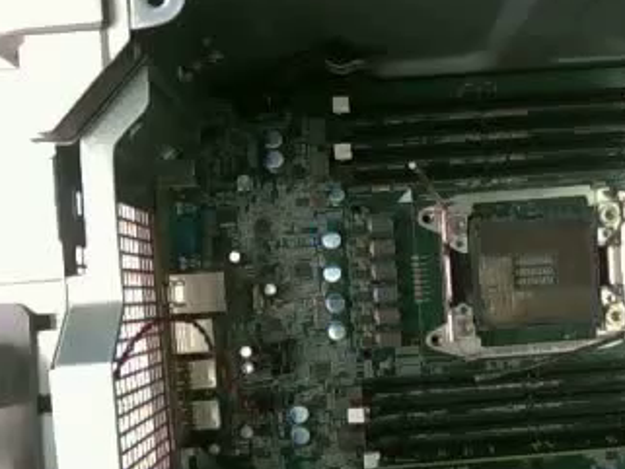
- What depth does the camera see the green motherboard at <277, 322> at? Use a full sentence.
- Relative to the camera, the green motherboard at <277, 322> sits at a depth of 352 mm.
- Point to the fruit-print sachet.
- I can't spot any fruit-print sachet.
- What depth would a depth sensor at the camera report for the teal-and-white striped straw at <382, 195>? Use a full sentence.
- I can't spot any teal-and-white striped straw.
